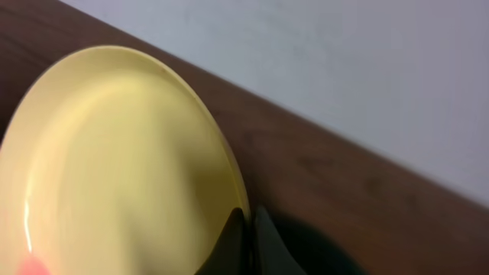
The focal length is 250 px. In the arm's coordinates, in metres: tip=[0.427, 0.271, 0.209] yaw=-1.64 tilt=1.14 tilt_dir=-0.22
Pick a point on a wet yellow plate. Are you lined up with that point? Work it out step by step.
Wet yellow plate: pixel (123, 190)
Spot straight below the gripper: below the image
Error right in the image ≈ -0.053 m
Error up in the image ≈ 0.027 m
Image right, in the arm's axes = (cos(yaw), sin(yaw)) = (cos(-1.64), sin(-1.64)) = (-0.069, -0.998)
Image up, in the arm's axes = (-sin(yaw), cos(yaw)) = (0.998, -0.069)
Move = error right × image right + error up × image up = -0.053 × (-0.069, -0.998) + 0.027 × (0.998, -0.069) = (0.031, 0.051) m
Target = tip + move = (0.427, 0.271) + (0.031, 0.051) = (0.458, 0.322) m
Distance to move = √(0.031² + 0.051²) = 0.060 m
Lined up (within 0.02 m)? 0.060 ≥ 0.02, so no
